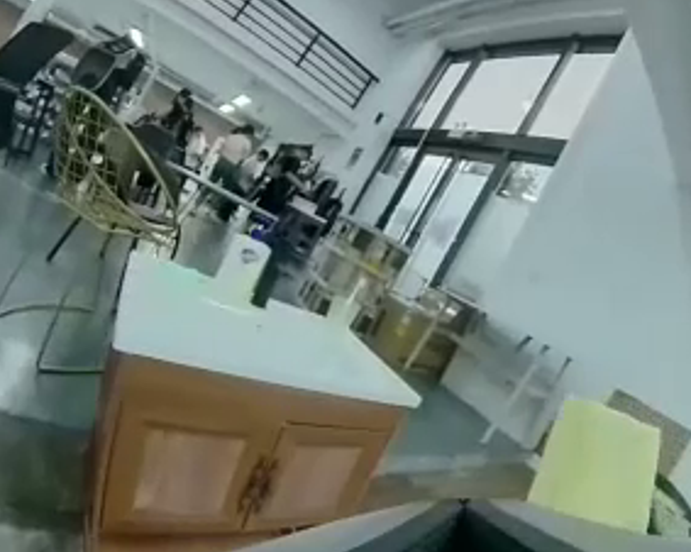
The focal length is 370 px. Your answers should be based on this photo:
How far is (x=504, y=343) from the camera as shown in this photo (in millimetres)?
2690

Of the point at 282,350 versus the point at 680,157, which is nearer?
the point at 282,350

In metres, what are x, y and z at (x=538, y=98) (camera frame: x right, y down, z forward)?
(2.185, -2.223, 3.857)

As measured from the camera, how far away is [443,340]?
9.712ft

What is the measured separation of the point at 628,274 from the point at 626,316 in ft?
1.093

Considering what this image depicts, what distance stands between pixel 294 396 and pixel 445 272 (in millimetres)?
3501

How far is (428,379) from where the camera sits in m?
2.927

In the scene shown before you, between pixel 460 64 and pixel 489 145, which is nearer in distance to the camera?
pixel 489 145

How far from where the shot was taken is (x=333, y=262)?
3.093 meters

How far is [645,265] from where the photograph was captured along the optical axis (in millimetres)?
2115

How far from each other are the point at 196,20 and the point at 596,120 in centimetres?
567.2

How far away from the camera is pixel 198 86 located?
5618 millimetres

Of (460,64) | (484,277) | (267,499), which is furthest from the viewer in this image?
(460,64)

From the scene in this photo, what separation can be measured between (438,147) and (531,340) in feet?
10.803

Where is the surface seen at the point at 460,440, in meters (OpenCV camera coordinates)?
(0.676, 1.027, 2.056)

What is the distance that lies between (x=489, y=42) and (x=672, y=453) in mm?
5964

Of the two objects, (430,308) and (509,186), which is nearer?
(430,308)

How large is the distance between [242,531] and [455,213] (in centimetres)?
399.1

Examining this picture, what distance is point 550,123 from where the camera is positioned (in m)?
3.593

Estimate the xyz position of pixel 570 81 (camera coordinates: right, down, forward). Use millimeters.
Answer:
(2487, -2413, 3608)

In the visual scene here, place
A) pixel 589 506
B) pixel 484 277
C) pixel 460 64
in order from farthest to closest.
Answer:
pixel 460 64 → pixel 484 277 → pixel 589 506

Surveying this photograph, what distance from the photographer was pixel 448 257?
396.2 centimetres

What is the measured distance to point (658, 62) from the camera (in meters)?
1.408
